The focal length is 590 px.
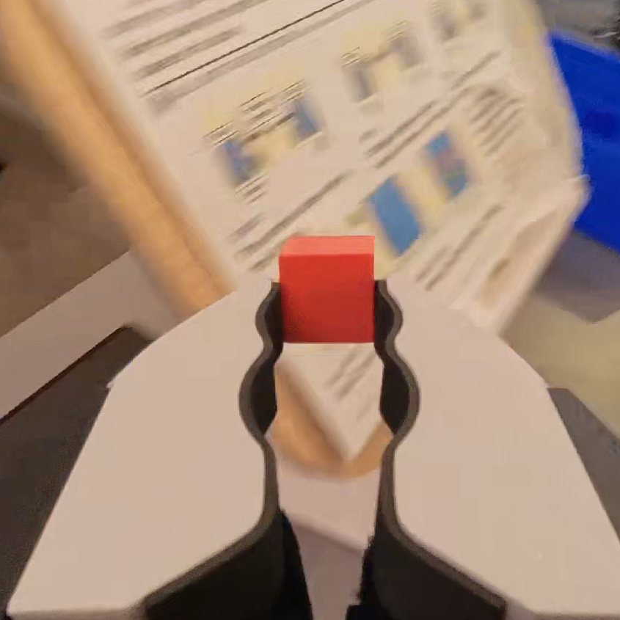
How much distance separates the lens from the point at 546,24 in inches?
117.47

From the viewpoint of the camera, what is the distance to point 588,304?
559 millimetres

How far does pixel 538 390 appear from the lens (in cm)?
9.1

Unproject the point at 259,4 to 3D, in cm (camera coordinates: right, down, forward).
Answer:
(-1.9, -11.9, 23.7)

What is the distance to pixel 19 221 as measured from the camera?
1.65 metres

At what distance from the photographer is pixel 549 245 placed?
337 millimetres

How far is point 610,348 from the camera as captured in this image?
524mm

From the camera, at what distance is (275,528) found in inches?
2.83

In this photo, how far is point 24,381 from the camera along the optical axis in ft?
1.47

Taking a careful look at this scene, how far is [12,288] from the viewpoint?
1.47m
